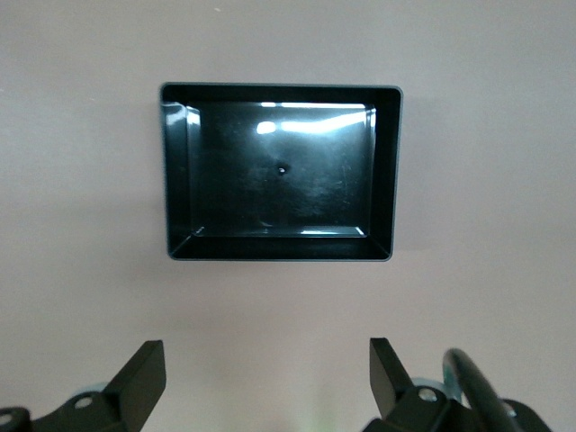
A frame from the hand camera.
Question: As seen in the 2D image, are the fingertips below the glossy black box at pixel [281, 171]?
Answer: Yes.

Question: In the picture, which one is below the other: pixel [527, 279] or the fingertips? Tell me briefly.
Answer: In the picture, the fingertips are below pixel [527, 279].

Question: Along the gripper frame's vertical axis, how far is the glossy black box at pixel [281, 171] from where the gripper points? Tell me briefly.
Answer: Go 9 centimetres up.

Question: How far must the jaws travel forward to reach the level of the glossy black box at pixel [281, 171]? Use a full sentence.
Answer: Ignoring sideways offset, the glossy black box at pixel [281, 171] is ahead of the fingertips along the gripper's axis by 43 centimetres.

